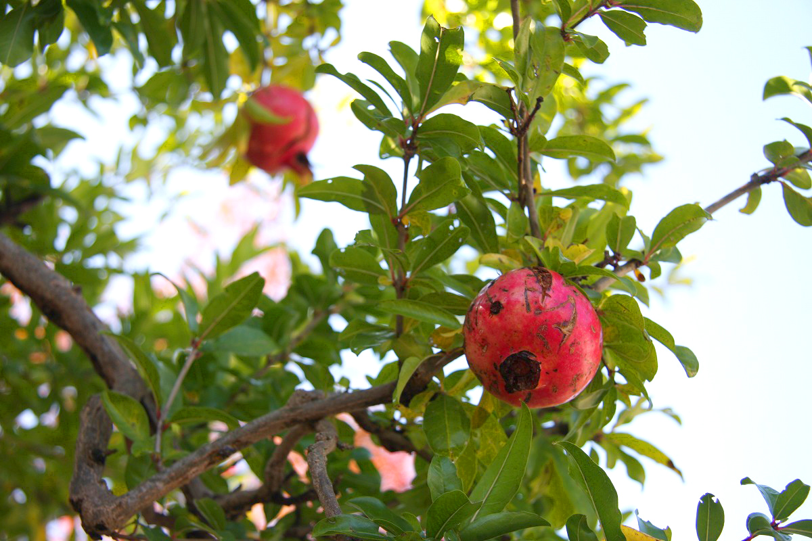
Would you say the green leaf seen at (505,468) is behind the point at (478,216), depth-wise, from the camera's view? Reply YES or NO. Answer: NO.
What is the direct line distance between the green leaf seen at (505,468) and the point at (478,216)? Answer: Approx. 188 millimetres.
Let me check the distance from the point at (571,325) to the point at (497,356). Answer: Approx. 46 millimetres.
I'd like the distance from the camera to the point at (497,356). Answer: Approx. 588 millimetres.
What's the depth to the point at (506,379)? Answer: Approx. 589 millimetres.
